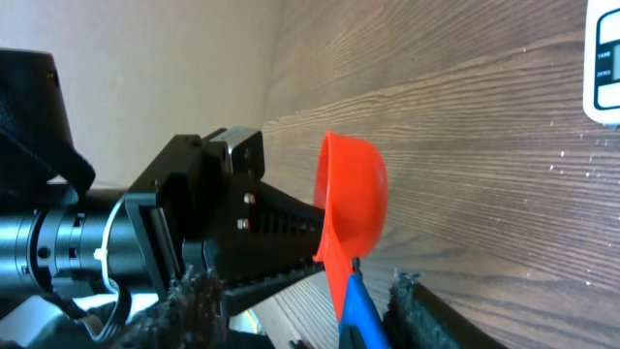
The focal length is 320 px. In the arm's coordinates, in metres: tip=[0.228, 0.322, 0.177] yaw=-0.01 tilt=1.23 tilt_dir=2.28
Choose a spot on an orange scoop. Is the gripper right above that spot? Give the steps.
Orange scoop: at (352, 178)
Going straight down, the gripper lands at: (599, 292)
Gap right in the picture: about -0.016 m
Gap up in the picture: about 0.046 m
Picture right, in the arm's axes = (cos(yaw), sin(yaw)) = (cos(-0.01), sin(-0.01)) = (1.000, -0.010)
Picture up, in the arm's axes = (-sin(yaw), cos(yaw)) = (0.010, 1.000)
Move = gap right * picture right + gap up * picture up = -0.016 * (1.000, -0.010) + 0.046 * (0.010, 1.000) = (-0.016, 0.046) m
New position = tip + move = (0.228, 0.322) + (-0.016, 0.046) = (0.212, 0.368) m
Length of the move = sqrt((-0.016)^2 + 0.046^2) = 0.049 m
Lined up (within 0.02 m)? 0.049 >= 0.02, so no
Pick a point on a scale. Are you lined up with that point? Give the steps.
Scale: at (602, 58)
Going straight down, the gripper lands at: (599, 292)
Gap right in the picture: about 0.041 m
Gap up in the picture: about 0.125 m
Picture right, in the arm's axes = (cos(yaw), sin(yaw)) = (cos(-0.01), sin(-0.01)) = (1.000, -0.010)
Picture up, in the arm's axes = (-sin(yaw), cos(yaw)) = (0.010, 1.000)
Move = gap right * picture right + gap up * picture up = 0.041 * (1.000, -0.010) + 0.125 * (0.010, 1.000) = (0.042, 0.125) m
New position = tip + move = (0.228, 0.322) + (0.042, 0.125) = (0.270, 0.447) m
Length of the move = sqrt(0.042^2 + 0.125^2) = 0.132 m
Lined up (within 0.02 m)? 0.132 >= 0.02, so no
